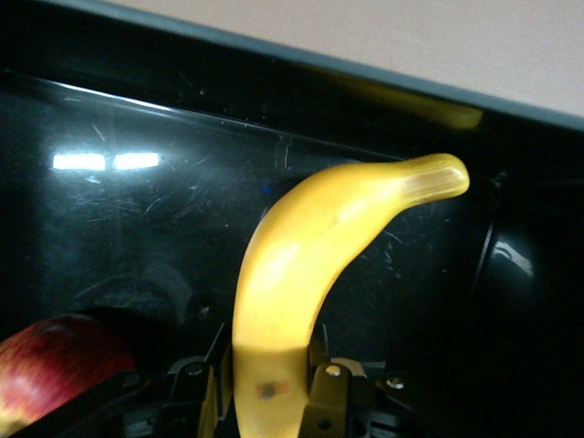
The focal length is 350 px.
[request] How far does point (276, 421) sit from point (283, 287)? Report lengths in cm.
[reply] 5.1 cm.
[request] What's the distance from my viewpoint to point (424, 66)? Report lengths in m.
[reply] 0.185 m.
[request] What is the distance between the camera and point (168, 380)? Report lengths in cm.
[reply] 11.8 cm.
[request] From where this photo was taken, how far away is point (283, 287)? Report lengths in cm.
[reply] 12.8 cm.
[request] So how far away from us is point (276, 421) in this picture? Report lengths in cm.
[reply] 13.2 cm.
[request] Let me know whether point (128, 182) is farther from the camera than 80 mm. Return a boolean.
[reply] True
